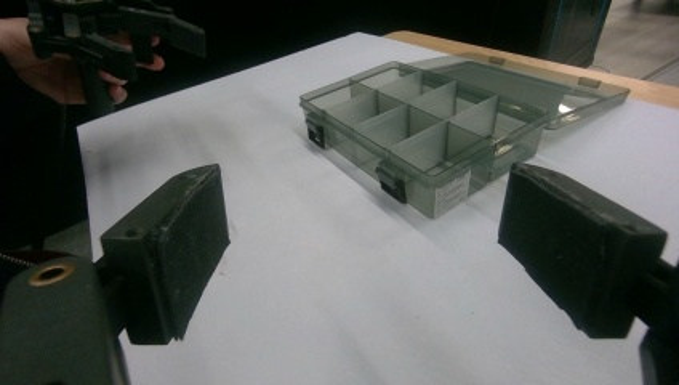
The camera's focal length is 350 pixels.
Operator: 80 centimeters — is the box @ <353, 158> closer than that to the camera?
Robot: yes
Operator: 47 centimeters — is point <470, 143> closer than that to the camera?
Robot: yes
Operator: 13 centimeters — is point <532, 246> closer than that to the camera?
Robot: yes
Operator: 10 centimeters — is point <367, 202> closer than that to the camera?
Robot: no
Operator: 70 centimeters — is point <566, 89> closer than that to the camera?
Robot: yes
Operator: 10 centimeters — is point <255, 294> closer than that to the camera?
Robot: no
